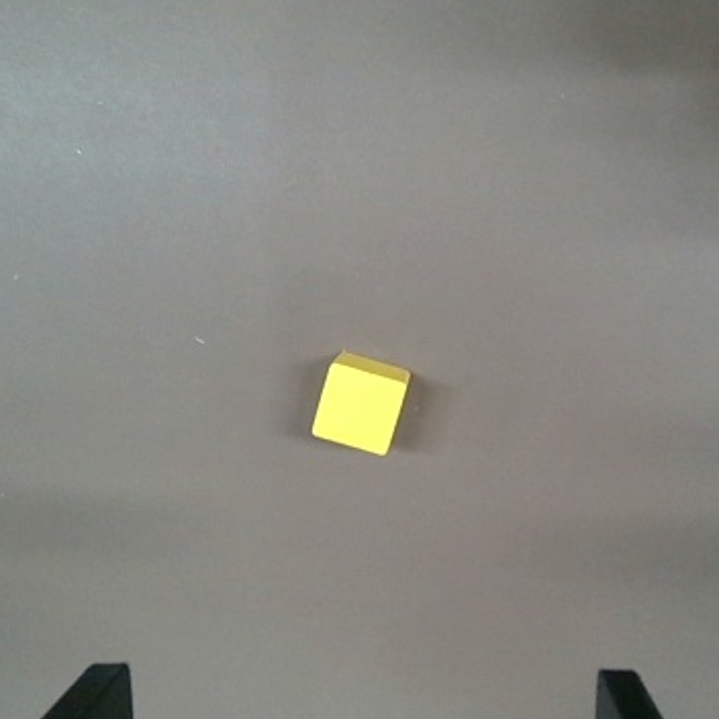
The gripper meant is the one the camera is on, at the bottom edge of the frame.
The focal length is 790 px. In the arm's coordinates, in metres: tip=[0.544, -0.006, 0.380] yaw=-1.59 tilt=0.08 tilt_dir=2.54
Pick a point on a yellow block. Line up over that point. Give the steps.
Yellow block: pixel (362, 399)
Going straight down, the gripper lands at: (425, 388)
Error right in the image ≈ -0.038 m
Error up in the image ≈ 0.000 m
Image right, in the arm's axes = (cos(yaw), sin(yaw)) = (cos(-1.59), sin(-1.59)) = (-0.019, -1.000)
Image up, in the arm's axes = (-sin(yaw), cos(yaw)) = (1.000, -0.019)
Move = error right × image right + error up × image up = -0.038 × (-0.019, -1.000) + 0.000 × (1.000, -0.019) = (0.001, 0.038) m
Target = tip + move = (0.544, -0.006) + (0.001, 0.038) = (0.545, 0.032) m
Distance to move = √(0.001² + 0.038²) = 0.038 m
Lined up to begin with (within 0.02 m)? 0.038 ≥ 0.02, so no
